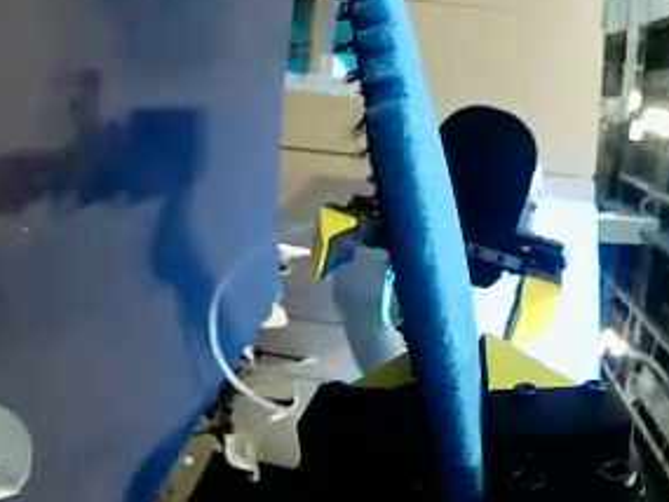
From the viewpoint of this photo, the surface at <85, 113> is 0.41 meters away.
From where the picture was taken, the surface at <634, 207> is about 5.61 meters away.
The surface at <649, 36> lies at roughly 4.85 meters from the camera.
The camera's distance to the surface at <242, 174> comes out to 0.84 meters.
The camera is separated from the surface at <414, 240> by 0.07 meters.
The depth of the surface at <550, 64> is 2.11 meters.
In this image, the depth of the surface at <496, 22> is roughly 2.12 meters.
